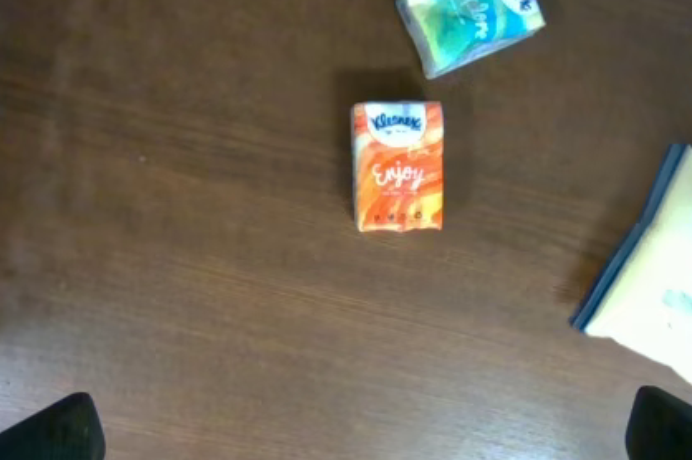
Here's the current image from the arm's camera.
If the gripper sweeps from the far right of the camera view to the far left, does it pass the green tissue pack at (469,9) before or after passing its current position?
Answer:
before
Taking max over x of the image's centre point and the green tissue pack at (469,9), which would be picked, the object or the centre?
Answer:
the object
